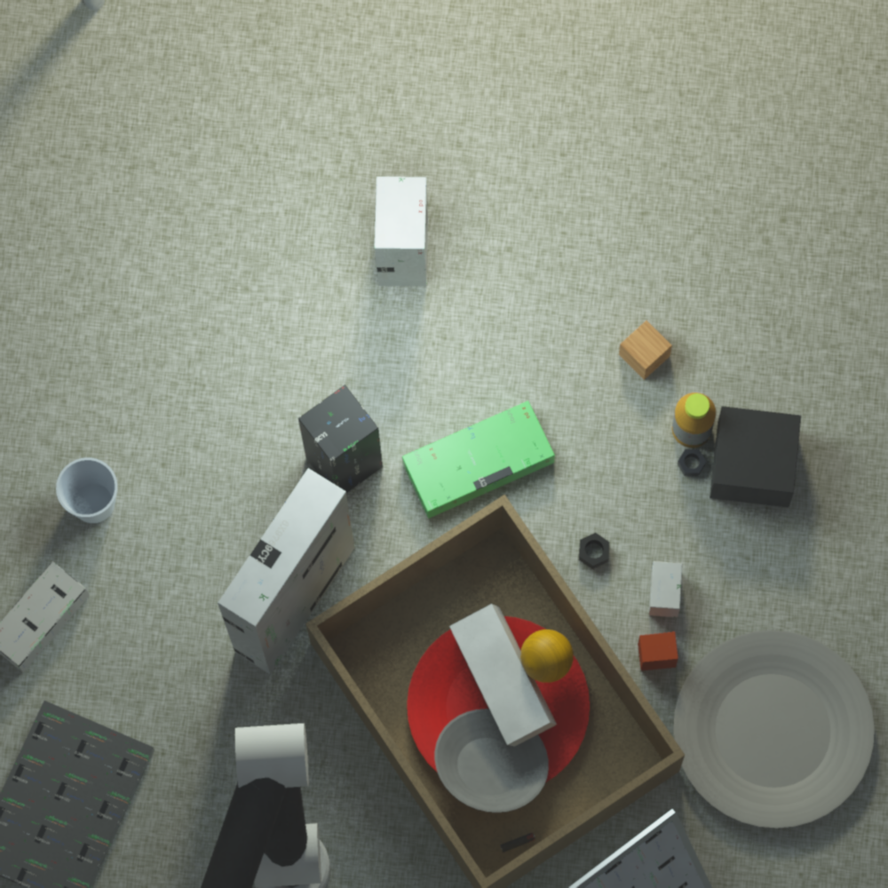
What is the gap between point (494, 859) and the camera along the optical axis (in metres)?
4.167

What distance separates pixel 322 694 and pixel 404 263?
568mm

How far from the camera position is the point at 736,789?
4180mm

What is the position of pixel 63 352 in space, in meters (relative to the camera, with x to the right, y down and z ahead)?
(-0.502, -0.121, 4.354)

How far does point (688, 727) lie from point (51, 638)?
2.706ft

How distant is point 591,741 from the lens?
420.5 centimetres

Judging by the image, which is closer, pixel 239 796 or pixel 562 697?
pixel 239 796

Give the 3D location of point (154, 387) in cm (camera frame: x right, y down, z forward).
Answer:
(-38.1, -7.4, 434.0)

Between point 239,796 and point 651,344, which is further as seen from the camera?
point 651,344

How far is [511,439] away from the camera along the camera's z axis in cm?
427.6

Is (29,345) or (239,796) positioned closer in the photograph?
(239,796)

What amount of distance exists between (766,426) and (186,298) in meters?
0.786

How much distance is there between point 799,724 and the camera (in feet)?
13.802

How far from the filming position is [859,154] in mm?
4416

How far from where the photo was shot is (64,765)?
4.187 m

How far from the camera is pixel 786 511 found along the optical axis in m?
4.286

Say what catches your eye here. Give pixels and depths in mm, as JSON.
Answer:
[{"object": "nut", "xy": [597, 541], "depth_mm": 4262}]

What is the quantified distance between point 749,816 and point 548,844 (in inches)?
11.00
